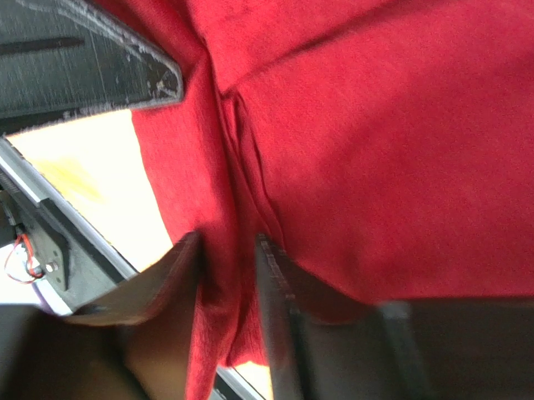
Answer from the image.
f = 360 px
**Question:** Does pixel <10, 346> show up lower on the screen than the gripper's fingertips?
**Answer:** Yes.

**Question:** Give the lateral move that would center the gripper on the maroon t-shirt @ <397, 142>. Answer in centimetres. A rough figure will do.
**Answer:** 5 centimeters to the right.

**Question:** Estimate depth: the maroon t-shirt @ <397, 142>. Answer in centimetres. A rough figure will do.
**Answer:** 10 centimeters.

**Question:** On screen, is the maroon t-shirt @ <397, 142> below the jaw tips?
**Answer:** No.

